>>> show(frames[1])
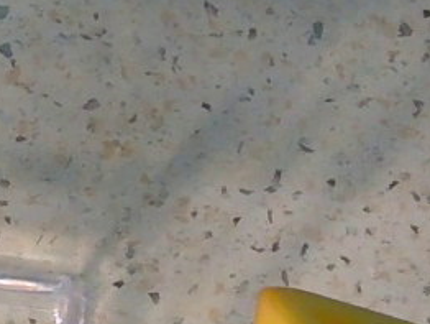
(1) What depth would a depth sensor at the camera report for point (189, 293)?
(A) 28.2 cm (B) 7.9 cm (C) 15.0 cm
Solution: (C) 15.0 cm
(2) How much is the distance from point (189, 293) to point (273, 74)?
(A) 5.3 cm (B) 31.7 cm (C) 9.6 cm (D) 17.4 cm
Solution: (A) 5.3 cm
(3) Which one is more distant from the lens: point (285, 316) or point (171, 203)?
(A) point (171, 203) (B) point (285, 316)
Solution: (A) point (171, 203)
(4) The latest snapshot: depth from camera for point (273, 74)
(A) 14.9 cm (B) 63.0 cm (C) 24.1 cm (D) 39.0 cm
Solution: (A) 14.9 cm
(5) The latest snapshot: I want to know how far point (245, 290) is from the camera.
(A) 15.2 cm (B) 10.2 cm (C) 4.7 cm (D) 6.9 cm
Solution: (A) 15.2 cm
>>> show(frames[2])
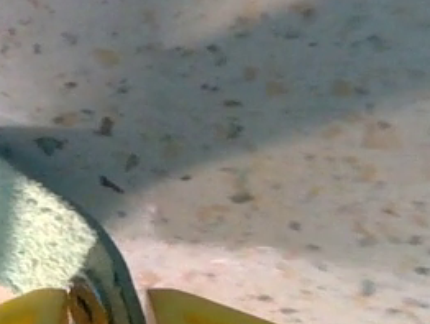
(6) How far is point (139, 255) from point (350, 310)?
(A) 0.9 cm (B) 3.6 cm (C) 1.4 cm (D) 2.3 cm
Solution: (B) 3.6 cm
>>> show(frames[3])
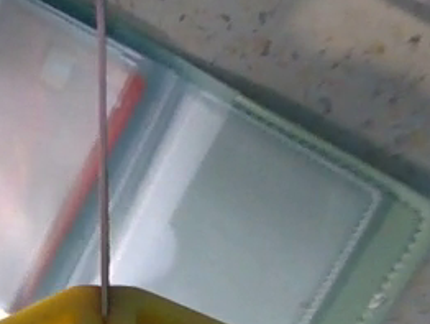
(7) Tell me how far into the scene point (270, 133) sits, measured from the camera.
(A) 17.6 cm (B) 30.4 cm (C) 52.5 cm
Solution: (A) 17.6 cm
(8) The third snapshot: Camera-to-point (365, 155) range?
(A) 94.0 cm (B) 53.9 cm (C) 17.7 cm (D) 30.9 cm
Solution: (C) 17.7 cm
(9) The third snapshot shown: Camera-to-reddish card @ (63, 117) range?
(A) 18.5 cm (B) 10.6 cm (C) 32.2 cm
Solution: (A) 18.5 cm
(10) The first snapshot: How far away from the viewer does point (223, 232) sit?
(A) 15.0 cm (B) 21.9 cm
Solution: (A) 15.0 cm
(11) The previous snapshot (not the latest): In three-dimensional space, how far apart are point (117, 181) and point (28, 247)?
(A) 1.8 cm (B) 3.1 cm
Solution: (A) 1.8 cm
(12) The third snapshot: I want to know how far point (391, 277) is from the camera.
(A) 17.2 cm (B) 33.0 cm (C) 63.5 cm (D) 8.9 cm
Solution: (A) 17.2 cm
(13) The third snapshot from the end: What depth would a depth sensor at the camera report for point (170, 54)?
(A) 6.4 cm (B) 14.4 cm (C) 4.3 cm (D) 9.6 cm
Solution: (B) 14.4 cm
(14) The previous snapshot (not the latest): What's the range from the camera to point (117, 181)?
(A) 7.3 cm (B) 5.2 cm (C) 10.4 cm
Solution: (C) 10.4 cm
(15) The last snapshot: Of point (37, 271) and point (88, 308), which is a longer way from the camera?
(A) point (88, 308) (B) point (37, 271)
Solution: (B) point (37, 271)
